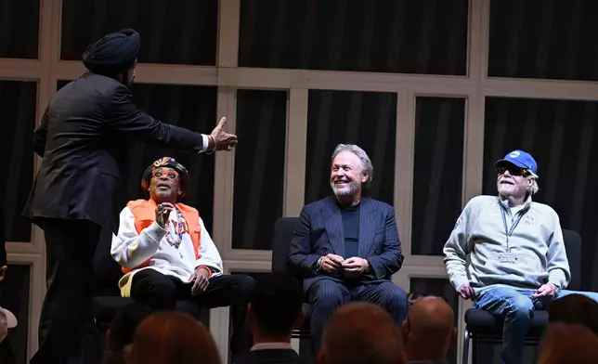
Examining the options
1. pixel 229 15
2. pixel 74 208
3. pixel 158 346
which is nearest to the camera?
pixel 158 346

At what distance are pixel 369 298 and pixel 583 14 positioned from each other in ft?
10.1

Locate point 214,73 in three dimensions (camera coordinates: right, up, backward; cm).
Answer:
(-49, 63, -1041)

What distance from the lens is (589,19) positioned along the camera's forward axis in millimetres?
10606

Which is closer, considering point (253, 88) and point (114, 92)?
point (114, 92)

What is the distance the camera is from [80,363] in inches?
289

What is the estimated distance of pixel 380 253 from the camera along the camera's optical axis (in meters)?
8.79

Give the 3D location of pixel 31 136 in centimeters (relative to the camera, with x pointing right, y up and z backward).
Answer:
(-157, 27, -1047)

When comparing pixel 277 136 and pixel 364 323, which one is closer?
pixel 364 323

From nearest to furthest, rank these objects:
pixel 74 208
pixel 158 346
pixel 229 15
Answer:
pixel 158 346 → pixel 74 208 → pixel 229 15

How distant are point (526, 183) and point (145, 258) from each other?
6.66ft

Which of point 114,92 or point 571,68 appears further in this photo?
point 571,68

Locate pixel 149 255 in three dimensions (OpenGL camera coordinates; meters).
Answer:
(-0.69, -0.34, -8.28)

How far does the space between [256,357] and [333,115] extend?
597 centimetres

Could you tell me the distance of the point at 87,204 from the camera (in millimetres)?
7073

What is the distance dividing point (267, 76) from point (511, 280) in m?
2.44

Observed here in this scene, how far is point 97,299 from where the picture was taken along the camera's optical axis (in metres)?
8.11

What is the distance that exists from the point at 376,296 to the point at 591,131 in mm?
2833

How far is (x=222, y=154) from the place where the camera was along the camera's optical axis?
34.2 ft

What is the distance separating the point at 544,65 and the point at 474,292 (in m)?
2.41

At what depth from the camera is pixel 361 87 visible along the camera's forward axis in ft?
34.4

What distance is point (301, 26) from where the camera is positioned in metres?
10.5

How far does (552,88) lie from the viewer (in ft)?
34.4
